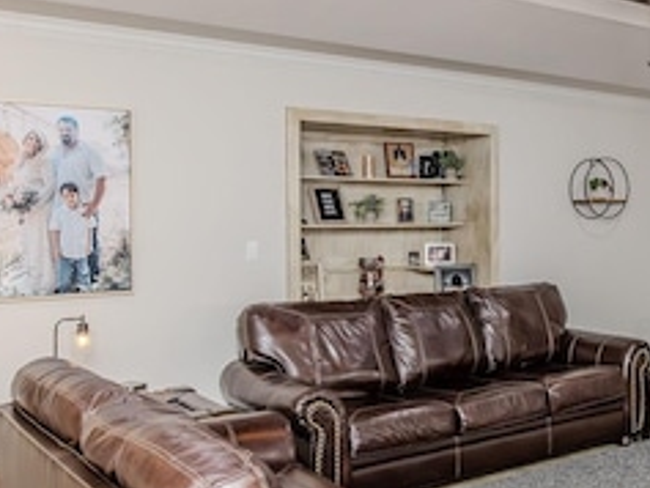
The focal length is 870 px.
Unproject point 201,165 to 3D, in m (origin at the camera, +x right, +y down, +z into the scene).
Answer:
(-0.65, -0.45, 5.22)

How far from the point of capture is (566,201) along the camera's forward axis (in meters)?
6.53

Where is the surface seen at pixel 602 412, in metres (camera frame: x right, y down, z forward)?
(1.67, 1.03, 5.10)

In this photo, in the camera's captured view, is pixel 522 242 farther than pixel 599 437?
Yes

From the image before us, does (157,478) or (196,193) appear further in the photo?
(196,193)

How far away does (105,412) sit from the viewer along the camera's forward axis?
2377mm

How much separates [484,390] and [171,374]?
1.74 m

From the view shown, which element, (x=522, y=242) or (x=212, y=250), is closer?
(x=212, y=250)

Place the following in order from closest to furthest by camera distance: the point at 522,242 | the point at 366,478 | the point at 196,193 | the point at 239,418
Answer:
the point at 239,418 < the point at 366,478 < the point at 196,193 < the point at 522,242

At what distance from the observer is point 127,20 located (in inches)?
191

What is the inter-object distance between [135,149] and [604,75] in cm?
312

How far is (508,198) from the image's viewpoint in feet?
20.6

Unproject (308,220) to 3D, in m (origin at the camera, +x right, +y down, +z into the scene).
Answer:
(-0.07, -0.16, 5.93)

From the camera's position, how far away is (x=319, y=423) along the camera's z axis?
14.2ft

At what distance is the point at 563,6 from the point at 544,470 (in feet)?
8.69

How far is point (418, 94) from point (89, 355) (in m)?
2.57

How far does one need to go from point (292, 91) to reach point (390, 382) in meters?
1.85

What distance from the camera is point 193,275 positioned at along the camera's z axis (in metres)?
5.23

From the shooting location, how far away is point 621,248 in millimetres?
6798

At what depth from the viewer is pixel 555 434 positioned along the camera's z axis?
16.2 ft

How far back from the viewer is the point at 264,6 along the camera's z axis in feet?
15.0

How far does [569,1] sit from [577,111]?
1.86 meters

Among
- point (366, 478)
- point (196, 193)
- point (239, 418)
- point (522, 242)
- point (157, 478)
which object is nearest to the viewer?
point (157, 478)
